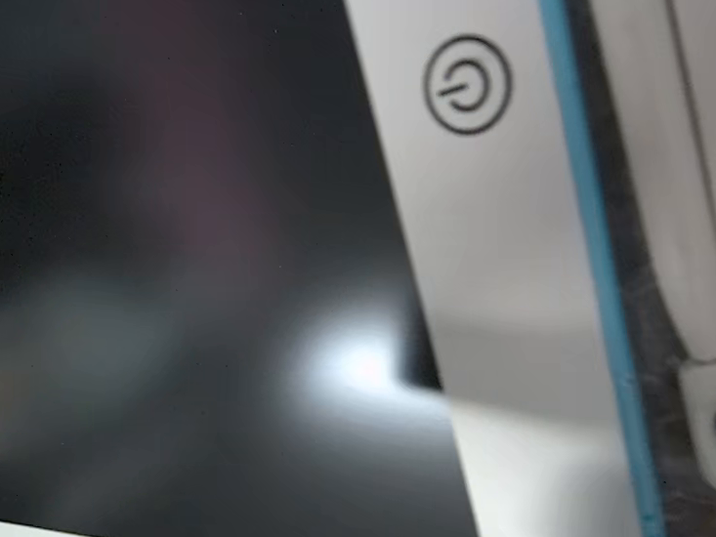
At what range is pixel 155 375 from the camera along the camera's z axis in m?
0.142

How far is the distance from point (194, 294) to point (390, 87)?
57 mm

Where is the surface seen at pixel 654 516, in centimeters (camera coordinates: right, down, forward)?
(4.5, 3.5, 10.1)

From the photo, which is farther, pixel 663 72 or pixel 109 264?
pixel 109 264

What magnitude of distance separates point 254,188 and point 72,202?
48mm

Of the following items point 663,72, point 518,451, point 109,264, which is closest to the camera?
point 663,72

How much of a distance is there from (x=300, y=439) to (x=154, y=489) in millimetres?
52

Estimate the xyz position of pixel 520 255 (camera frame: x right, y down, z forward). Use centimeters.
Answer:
(2.3, -0.2, 9.6)

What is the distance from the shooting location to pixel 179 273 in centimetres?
12.8

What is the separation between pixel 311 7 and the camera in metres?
0.099

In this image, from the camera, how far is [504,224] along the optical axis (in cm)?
9.6

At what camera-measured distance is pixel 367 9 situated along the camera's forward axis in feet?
0.312

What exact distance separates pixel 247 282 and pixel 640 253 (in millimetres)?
66

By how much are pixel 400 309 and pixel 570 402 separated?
0.096 ft

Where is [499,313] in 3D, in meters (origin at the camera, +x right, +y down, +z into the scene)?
(0.021, 0.007, 0.101)

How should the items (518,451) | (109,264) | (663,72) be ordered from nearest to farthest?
(663,72) → (518,451) → (109,264)

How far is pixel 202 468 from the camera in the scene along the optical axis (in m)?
0.146

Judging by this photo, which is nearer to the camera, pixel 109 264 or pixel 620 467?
pixel 620 467

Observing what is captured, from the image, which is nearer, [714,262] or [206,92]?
[714,262]

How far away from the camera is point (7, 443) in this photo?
7.28 inches

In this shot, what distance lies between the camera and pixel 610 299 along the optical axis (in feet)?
0.306

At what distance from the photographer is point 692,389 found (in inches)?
3.68
